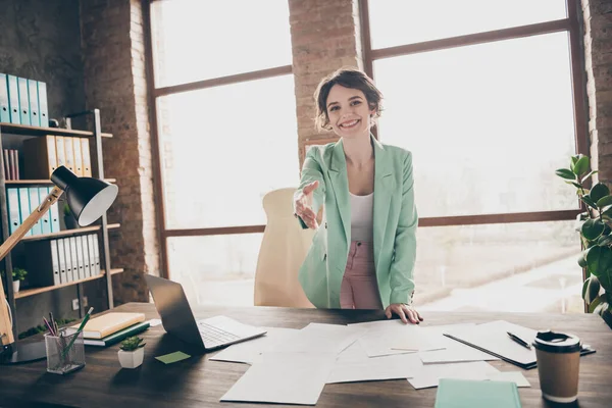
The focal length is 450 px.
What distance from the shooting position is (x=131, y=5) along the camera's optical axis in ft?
13.5

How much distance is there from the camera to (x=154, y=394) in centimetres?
105

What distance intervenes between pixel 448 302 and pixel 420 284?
24 cm

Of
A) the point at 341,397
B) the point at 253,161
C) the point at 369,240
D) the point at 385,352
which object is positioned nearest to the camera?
the point at 341,397

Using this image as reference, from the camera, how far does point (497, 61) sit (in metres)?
3.29

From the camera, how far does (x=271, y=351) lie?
1.28m

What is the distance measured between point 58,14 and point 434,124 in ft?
11.2

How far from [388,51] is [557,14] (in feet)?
3.85

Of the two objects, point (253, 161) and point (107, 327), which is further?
point (253, 161)

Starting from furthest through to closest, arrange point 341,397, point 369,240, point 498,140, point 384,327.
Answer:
point 498,140 → point 369,240 → point 384,327 → point 341,397

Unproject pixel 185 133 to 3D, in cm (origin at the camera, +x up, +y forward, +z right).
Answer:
(67, 427, -113)

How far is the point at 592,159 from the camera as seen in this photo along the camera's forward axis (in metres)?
2.99

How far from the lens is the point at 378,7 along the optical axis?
11.7 feet

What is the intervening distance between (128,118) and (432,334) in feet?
11.9

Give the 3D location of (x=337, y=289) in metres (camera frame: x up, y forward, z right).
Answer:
(-0.35, 1.88, 0.13)

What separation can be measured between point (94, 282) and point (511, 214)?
11.7 feet

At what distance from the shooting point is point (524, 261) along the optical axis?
3264 millimetres

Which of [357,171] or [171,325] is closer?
[171,325]

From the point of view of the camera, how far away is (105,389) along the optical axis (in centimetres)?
111

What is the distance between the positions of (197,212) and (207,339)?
114 inches

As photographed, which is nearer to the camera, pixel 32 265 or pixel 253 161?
pixel 32 265

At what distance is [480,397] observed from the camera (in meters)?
0.88

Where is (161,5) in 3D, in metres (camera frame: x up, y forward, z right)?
(1.88, 4.31, -1.37)
